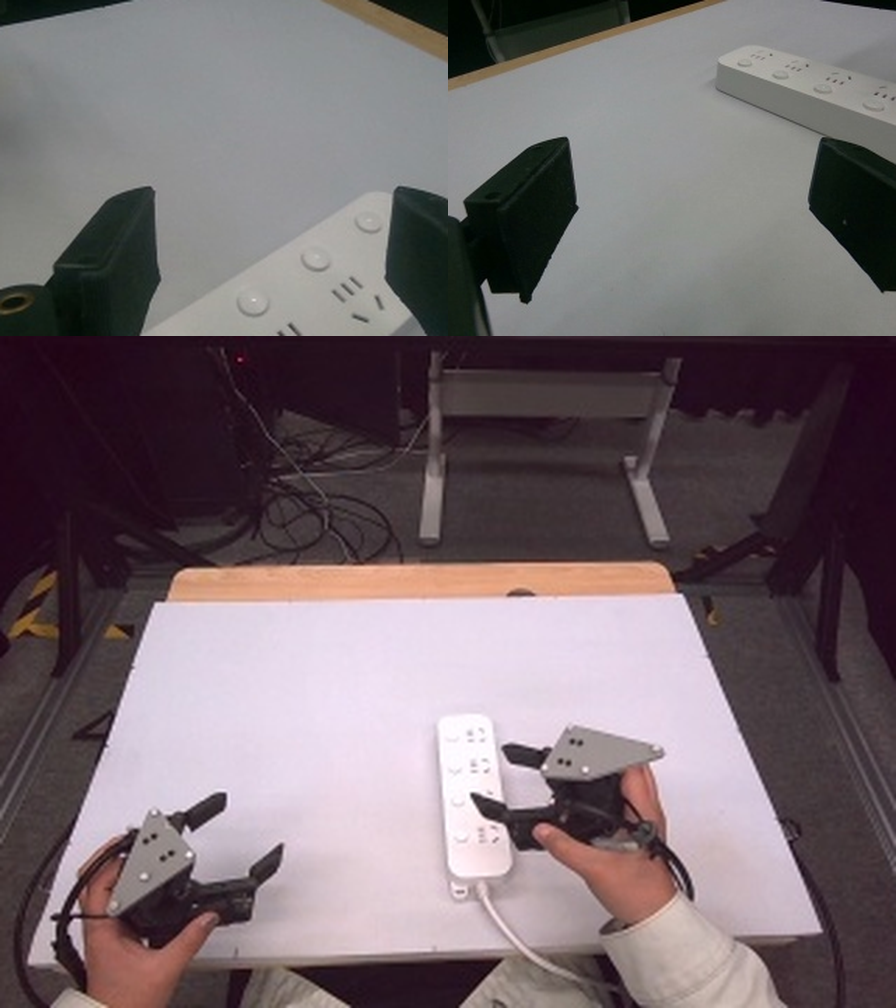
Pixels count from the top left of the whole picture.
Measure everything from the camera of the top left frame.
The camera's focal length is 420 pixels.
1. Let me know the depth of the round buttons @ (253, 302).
19.6 cm
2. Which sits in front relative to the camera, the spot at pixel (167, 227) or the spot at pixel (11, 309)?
the spot at pixel (11, 309)
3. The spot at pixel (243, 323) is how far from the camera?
18.9 cm
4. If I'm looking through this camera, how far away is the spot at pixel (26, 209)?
27.9 cm
